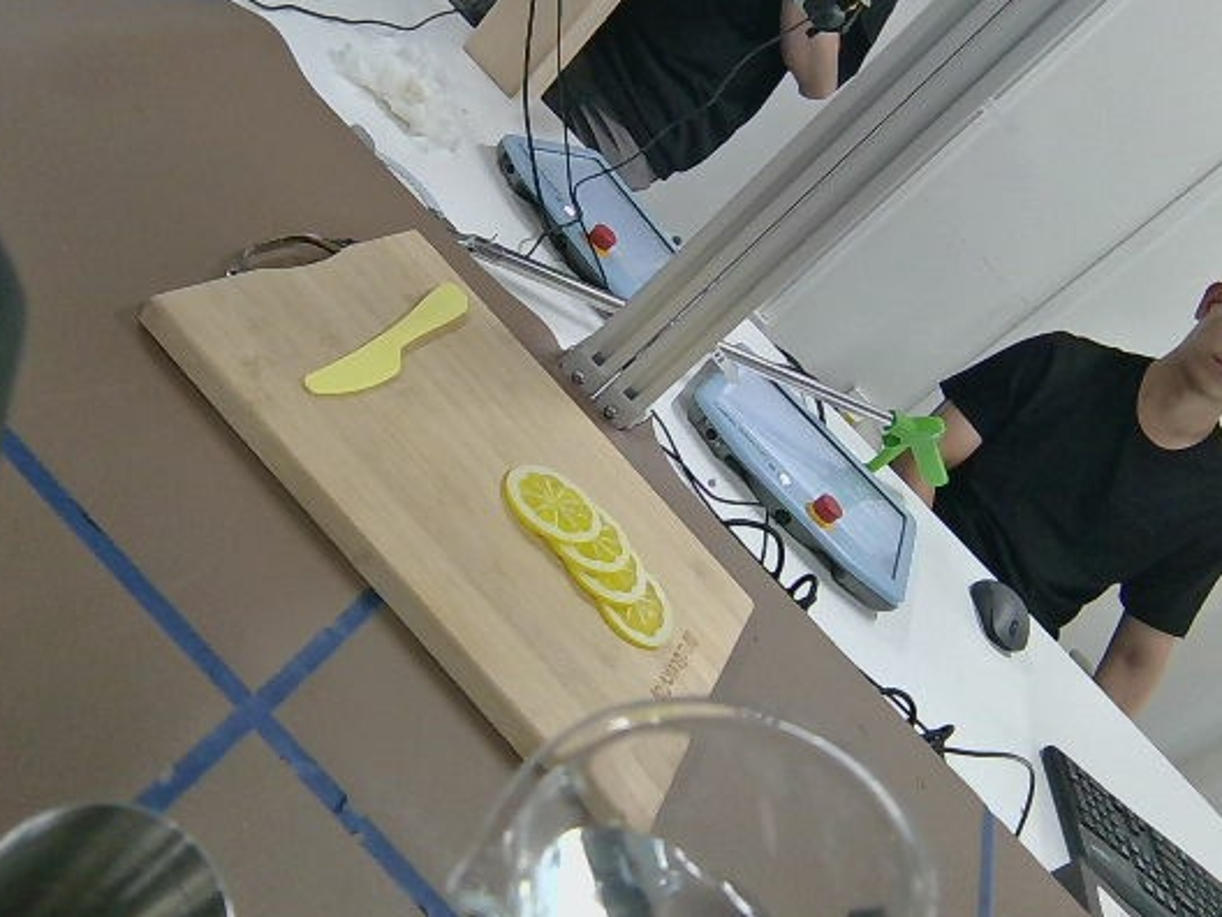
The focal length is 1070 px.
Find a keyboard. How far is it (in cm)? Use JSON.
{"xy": [1146, 871], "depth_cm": 107.9}
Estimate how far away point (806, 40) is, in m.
1.576
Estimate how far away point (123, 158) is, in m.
0.570
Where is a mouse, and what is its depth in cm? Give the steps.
Location: (998, 605)
Opposite edges: (991, 579), (1015, 651)
Apparent size = √((1015 − 991)² + (651 − 579)²) = 76 px
Actual size ≈ 9.2 cm
Depth = focal length × actual size / apparent size = 1070 × 9.2 / 76 = 129.5 cm
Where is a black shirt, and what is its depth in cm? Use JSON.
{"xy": [1070, 503], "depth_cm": 170.1}
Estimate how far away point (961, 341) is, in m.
2.543
